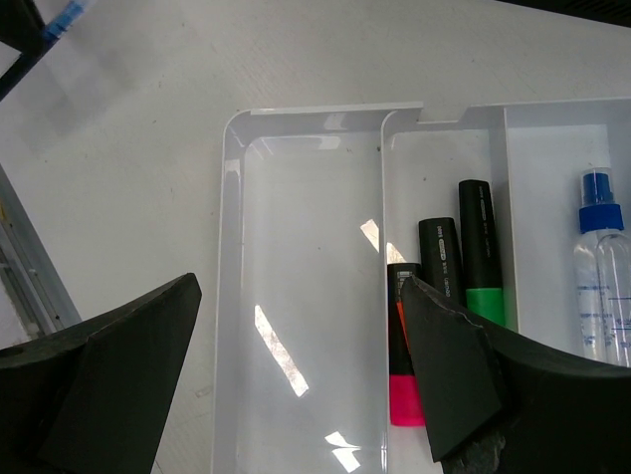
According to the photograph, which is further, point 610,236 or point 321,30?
point 321,30

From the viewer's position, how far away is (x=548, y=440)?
0.060 metres

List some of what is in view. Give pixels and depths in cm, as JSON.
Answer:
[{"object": "tray", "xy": [229, 246], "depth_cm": 27.1}]

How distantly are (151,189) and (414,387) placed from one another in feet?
0.809

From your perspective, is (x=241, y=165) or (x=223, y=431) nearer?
(x=223, y=431)

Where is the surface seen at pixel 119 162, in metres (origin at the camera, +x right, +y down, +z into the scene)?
(-0.162, -0.062, 0.322)

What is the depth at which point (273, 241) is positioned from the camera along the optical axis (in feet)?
0.957

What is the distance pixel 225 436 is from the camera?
0.256m

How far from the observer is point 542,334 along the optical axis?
0.256m

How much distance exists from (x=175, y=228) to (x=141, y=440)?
22.2 cm

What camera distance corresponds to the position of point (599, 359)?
0.769 feet

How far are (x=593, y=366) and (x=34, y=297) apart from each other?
378mm

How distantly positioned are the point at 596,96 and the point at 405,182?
15.2 cm

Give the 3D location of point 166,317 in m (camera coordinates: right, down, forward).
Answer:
(-0.046, 0.025, 0.119)

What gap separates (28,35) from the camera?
9.78 inches

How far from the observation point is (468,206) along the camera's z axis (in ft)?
0.858

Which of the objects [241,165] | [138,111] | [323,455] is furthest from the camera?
[138,111]

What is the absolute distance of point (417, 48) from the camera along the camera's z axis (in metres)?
0.303
